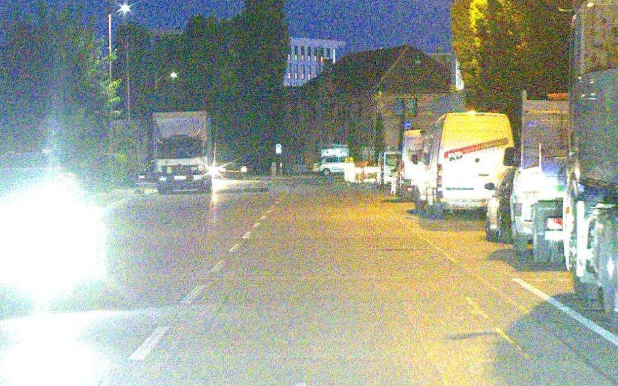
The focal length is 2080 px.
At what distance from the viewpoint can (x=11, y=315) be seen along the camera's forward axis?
65.9 ft

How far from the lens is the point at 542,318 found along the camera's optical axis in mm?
18905

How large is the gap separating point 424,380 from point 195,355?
7.36 ft

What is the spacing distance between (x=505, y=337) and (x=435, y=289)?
5.93 m

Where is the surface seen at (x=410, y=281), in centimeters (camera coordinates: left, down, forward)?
(-118, 103, 2424)

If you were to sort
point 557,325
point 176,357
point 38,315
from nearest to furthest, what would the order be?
point 176,357
point 557,325
point 38,315

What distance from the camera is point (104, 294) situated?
2254 cm

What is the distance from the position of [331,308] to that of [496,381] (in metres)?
6.27

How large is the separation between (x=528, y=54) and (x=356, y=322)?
4606 cm

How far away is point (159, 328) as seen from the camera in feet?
58.8

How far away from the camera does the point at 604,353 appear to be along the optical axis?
51.9ft

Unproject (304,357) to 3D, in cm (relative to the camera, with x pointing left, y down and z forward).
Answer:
(3, 121, 1544)

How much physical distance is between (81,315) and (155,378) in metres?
6.06

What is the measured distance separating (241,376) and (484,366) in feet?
6.32

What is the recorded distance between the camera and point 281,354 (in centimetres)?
1562

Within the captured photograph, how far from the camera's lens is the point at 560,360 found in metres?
15.3

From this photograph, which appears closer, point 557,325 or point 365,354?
point 365,354

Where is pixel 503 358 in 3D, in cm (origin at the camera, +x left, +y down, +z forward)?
(-144, 122, 1541)

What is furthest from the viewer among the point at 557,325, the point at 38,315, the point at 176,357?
the point at 38,315

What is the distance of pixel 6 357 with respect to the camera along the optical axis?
51.8 ft

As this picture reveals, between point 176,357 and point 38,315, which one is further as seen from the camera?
point 38,315

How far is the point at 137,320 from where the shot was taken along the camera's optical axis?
18785 millimetres
